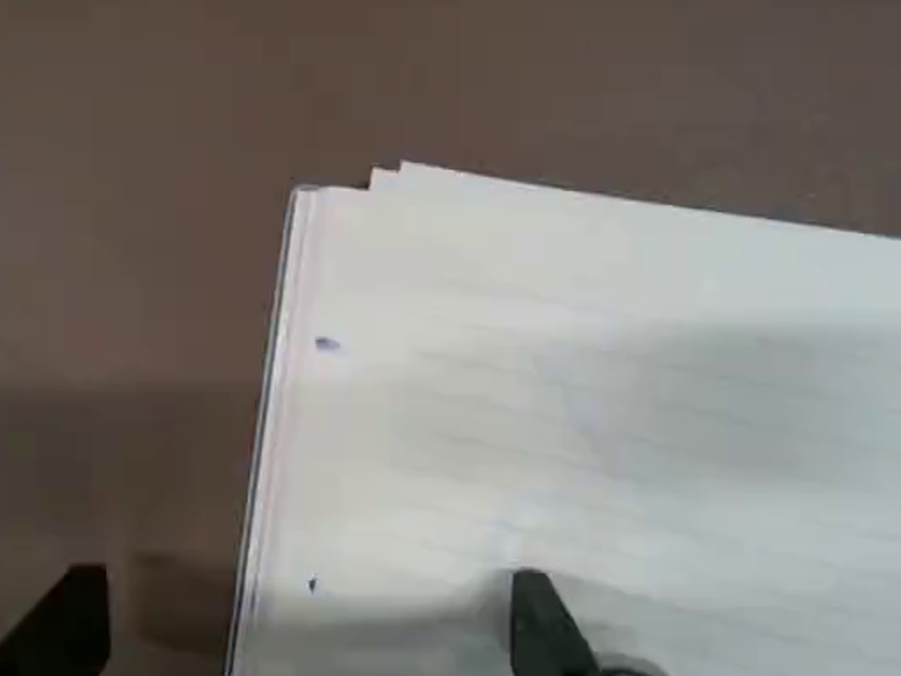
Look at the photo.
Question: Homework: given the wrist camera view, must the robot's hand move up or down to point directly at the lined page near x=579, y=437? Format: JSON
Answer: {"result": "up"}

Question: How far laterally do the gripper fingers have to travel to be aligned with the lined page near x=579, y=437, in cm? Format: JSON Use signs: + is right.
Answer: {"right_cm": 5.6}

